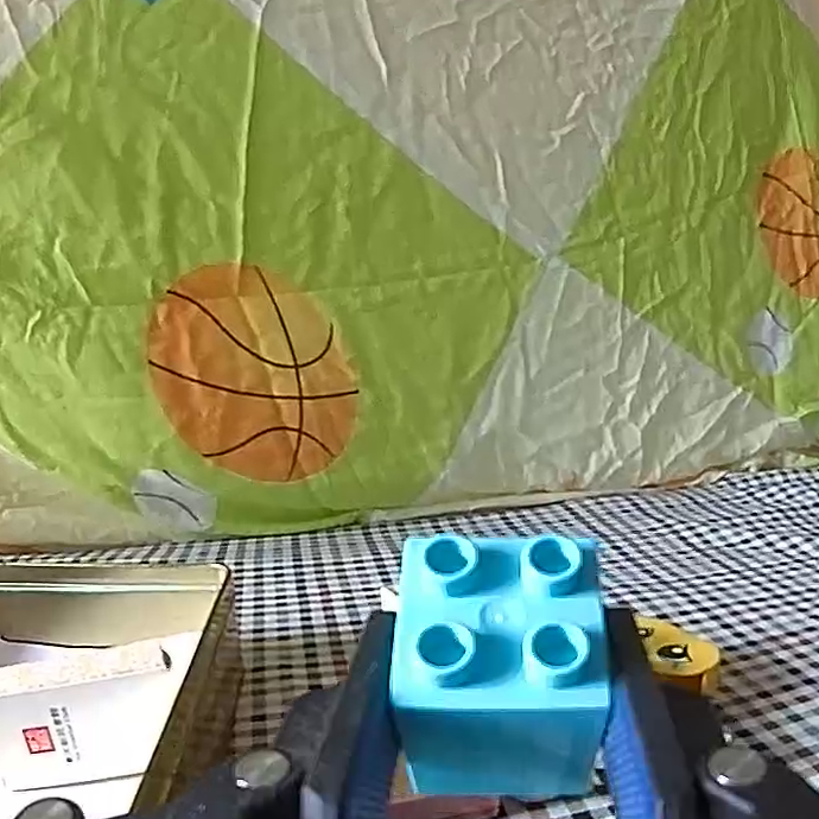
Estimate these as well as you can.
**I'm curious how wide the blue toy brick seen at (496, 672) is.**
1.2 inches

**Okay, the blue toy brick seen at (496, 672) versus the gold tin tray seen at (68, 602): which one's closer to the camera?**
the blue toy brick

